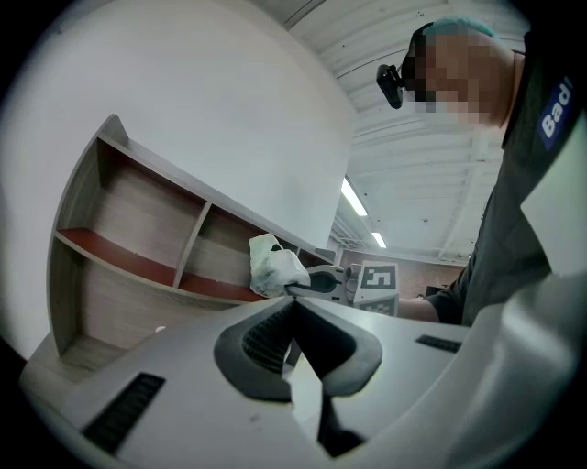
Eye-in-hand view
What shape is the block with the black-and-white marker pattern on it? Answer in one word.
Cube
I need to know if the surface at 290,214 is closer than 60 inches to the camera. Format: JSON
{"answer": true}
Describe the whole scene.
A wide-angle view from a gripper shows its dark jaws in the foreground, with a wooden shelf unit against a white wall on the left. A whitish crumpled item is near the shelf, next to another gripper-like device with a marker block. On the right, a person in dark clothing with a pixelated face wears a head-mounted device, under a white ceiling with strip lights.
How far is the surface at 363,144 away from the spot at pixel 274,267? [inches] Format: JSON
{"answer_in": 85.7}
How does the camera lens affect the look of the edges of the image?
Fisheye distortion with dark corners
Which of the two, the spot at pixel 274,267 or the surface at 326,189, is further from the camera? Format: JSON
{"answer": "surface at 326,189"}
